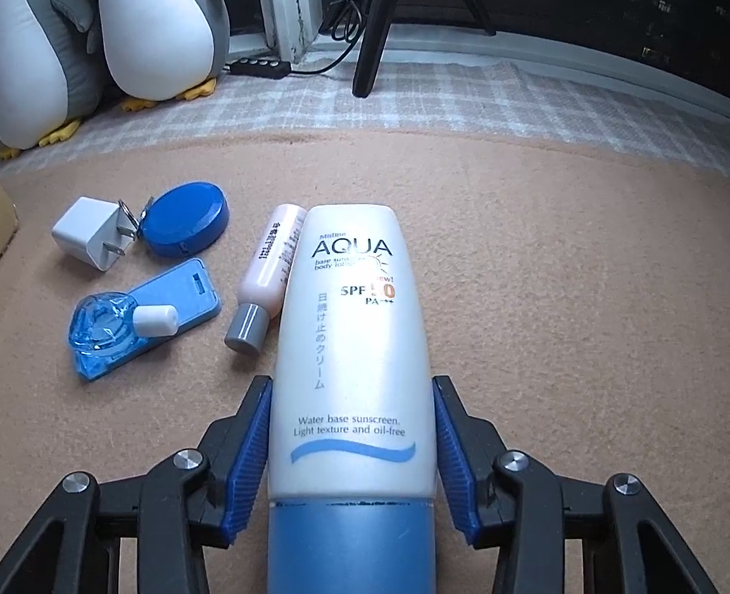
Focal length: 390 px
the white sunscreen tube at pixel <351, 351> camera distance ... 105mm.
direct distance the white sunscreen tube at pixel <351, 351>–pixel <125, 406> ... 111mm.
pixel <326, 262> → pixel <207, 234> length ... 96mm.
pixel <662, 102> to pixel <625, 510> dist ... 485mm.
